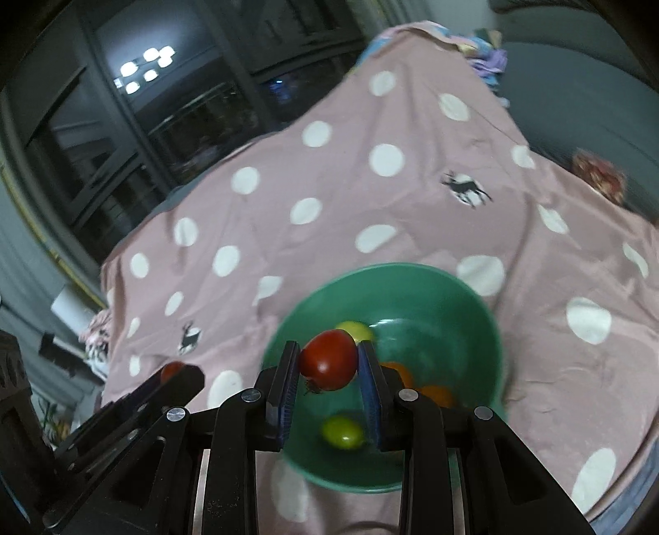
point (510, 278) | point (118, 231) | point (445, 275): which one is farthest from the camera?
point (118, 231)

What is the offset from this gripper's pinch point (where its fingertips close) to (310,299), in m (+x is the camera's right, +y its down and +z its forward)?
(-0.020, -0.019, 0.133)

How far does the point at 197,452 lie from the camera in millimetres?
61

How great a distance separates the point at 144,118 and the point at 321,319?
128.1cm

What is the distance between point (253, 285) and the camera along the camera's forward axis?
0.447m

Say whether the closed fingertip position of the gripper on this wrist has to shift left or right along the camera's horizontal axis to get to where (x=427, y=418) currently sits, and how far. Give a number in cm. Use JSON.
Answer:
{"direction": "right", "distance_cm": 2.9}

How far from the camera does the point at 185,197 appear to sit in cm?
54.7

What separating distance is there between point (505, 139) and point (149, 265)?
91.5cm

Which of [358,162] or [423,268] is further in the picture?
[358,162]

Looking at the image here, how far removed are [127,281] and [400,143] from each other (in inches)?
31.09

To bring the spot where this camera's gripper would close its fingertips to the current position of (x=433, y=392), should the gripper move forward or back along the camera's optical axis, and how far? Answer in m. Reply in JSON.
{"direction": "forward", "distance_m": 0.054}

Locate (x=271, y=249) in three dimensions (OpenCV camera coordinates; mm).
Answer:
(-114, -65, 492)

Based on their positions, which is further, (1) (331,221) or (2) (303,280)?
(1) (331,221)

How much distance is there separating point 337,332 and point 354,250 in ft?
0.966

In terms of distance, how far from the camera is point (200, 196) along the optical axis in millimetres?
544

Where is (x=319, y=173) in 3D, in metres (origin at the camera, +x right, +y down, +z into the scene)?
(-0.020, -0.234, 0.511)

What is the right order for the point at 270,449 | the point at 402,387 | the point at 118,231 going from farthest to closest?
the point at 118,231, the point at 402,387, the point at 270,449

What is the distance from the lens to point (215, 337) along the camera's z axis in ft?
1.280

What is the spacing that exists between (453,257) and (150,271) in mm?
706

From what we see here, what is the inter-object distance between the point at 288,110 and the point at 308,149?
79.1 centimetres

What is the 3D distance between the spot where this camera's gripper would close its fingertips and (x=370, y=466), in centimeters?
13.1

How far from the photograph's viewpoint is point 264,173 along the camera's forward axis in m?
0.536

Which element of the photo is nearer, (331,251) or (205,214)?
(331,251)

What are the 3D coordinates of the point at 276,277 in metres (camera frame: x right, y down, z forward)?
(-0.088, -0.009, 0.421)

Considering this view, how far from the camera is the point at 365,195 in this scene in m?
0.475

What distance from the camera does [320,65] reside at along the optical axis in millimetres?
988

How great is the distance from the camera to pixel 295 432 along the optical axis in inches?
7.72
